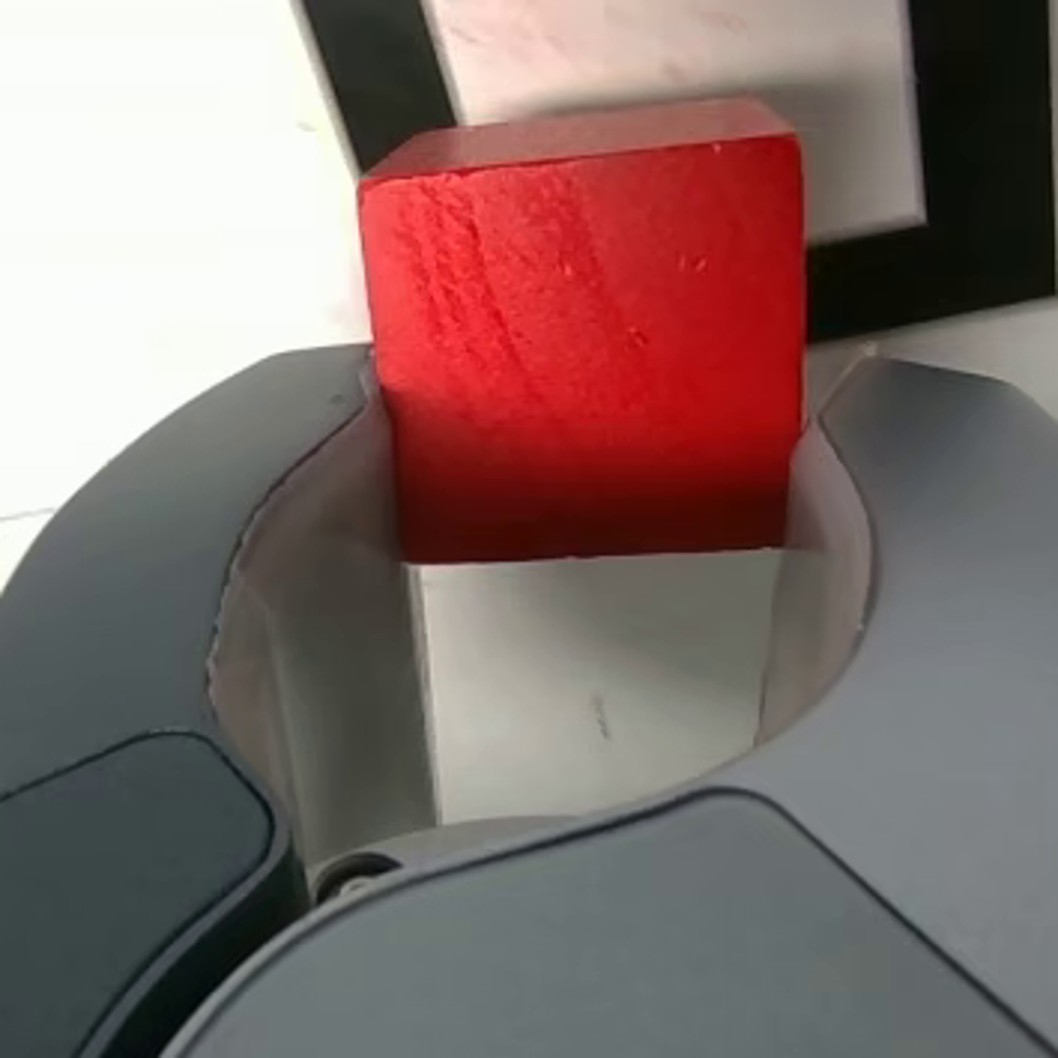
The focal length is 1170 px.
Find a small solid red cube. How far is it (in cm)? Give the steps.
Pixel: (581, 279)
Opposite edges: (377, 353), (803, 318)
Size in pixels = sqrt((803 - 377)**2 + (353 - 318)**2) = 427 px
Real size ~ 3.9 cm
Distance from the camera = focal length * real size / size in pixels = 1170 * 3.9 / 427 = 10.7 cm
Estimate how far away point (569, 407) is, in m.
0.11
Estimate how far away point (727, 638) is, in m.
0.22
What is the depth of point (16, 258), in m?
0.20
